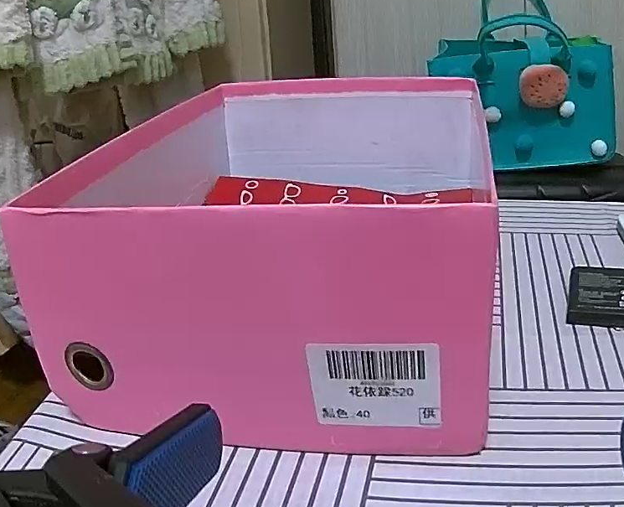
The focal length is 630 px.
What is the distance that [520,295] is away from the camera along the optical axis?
36.9 centimetres

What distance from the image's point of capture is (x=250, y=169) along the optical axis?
0.51m

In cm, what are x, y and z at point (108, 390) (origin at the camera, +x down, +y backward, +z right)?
(6.1, -27.2, -9.5)

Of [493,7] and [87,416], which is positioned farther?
[493,7]

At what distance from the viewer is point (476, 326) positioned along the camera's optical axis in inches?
8.56

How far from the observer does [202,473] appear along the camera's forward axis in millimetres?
127

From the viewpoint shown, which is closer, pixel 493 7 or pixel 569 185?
pixel 569 185

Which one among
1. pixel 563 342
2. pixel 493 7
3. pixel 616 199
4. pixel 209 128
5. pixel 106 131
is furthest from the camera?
pixel 106 131

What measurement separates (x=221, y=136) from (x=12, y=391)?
1.35 meters

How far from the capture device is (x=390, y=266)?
0.21m

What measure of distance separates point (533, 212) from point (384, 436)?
0.31m

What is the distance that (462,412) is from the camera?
0.24 metres

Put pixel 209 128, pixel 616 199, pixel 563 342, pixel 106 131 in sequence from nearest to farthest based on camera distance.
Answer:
pixel 563 342 → pixel 209 128 → pixel 616 199 → pixel 106 131

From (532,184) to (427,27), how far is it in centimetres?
36.4

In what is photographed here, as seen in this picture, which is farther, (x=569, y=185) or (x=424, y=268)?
(x=569, y=185)

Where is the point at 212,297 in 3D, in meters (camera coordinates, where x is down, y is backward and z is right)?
(0.017, -0.235, -0.038)

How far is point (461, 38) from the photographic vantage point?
1.08 m

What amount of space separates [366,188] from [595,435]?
29.5cm

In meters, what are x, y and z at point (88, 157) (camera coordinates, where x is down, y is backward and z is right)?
(-0.051, -0.320, -0.122)

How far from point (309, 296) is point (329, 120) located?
28.6 cm

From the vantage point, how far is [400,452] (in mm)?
251

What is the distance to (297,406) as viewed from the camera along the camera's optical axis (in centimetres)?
25.0

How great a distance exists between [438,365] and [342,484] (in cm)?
6.4
